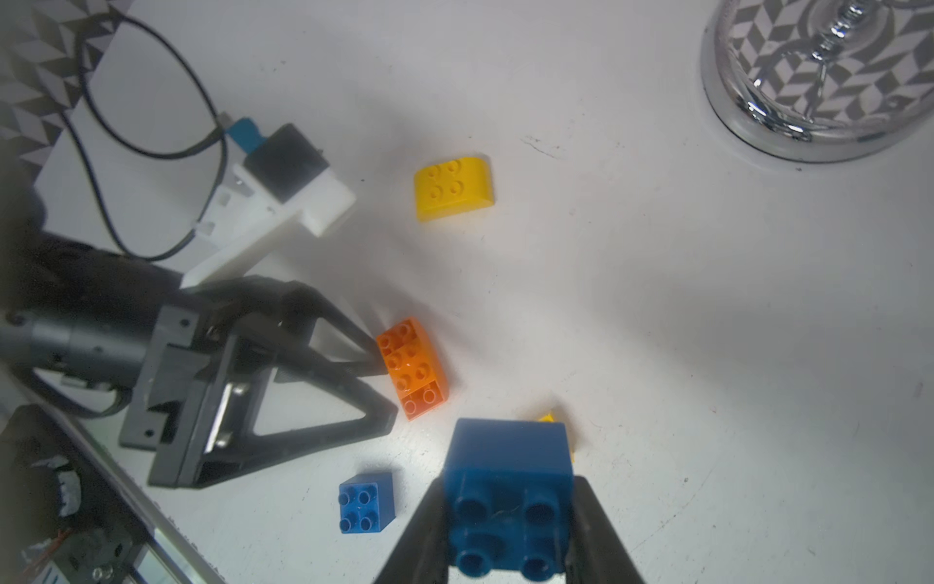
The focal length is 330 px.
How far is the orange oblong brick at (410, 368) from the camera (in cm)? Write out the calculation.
Actual span ≈ 3.6 cm
Edges: (390, 377), (438, 357)
Span in the image = sqrt((438 - 390)^2 + (377 - 357)^2) = 52 px
Depth = focal length * actual span / span in the image = 330 * 3.6 / 52 = 22.8 cm
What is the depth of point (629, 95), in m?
0.235
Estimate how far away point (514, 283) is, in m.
0.236
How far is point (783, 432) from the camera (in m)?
0.188
